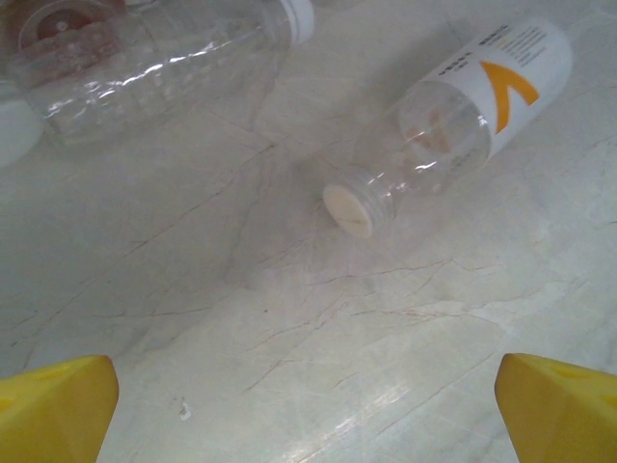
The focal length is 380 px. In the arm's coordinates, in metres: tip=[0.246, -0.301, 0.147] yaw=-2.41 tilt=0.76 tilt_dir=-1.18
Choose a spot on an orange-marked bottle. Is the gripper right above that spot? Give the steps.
Orange-marked bottle: at (453, 116)
Where the gripper would land: (236, 350)
Offset right in the picture ≈ 0.109 m
Offset up in the picture ≈ 0.127 m
Picture right, in the arm's axes = (cos(yaw), sin(yaw)) = (cos(-2.41), sin(-2.41)) = (-0.744, -0.668)
Picture up, in the arm's axes = (-sin(yaw), cos(yaw)) = (0.668, -0.744)
Move = offset right · picture right + offset up · picture up = 0.109 · (-0.744, -0.668) + 0.127 · (0.668, -0.744) = (0.004, -0.167) m
New position = tip + move = (0.246, -0.301) + (0.004, -0.167) = (0.250, -0.468) m
Distance to move = √(0.004² + (-0.167)²) = 0.167 m
Lined up (within 0.02 m)? 0.167 ≥ 0.02, so no
